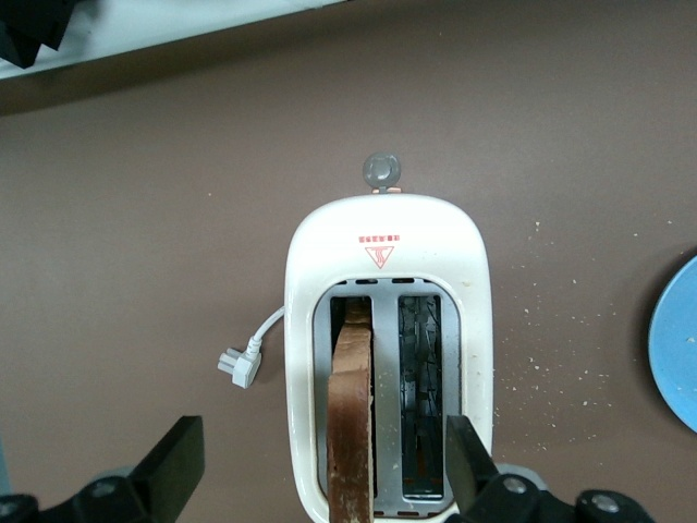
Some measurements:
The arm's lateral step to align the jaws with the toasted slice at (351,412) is 1 centimetre right.
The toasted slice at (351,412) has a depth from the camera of 19 centimetres.
